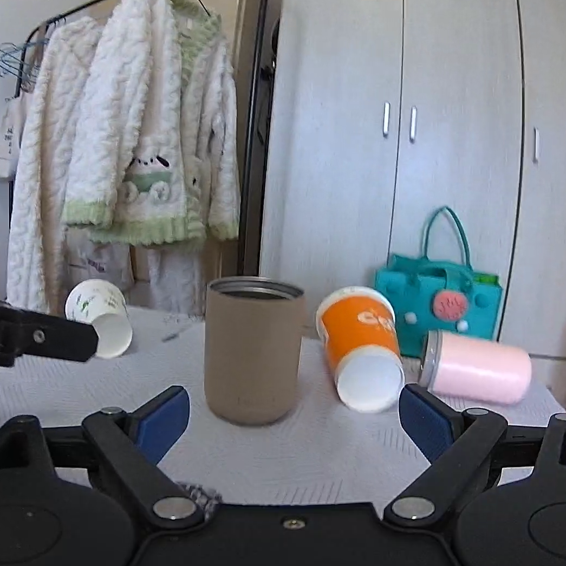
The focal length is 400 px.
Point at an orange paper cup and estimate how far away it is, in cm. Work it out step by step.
Pixel: (355, 320)
Edges: (327, 355), (397, 344)
Size in pixels = sqrt((397 - 327)^2 + (355 - 344)^2) = 71 px
Real size ≈ 6.6 cm
Distance = focal length * real size / size in pixels = 400 * 6.6 / 71 = 37.2 cm
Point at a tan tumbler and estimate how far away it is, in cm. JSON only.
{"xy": [255, 317], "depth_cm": 27.6}
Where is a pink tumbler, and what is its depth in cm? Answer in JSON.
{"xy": [463, 366], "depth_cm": 35.7}
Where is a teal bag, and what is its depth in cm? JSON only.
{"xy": [445, 295], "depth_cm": 83.5}
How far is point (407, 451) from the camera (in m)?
0.28
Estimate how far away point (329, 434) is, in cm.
30.0
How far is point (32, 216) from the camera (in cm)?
82.8
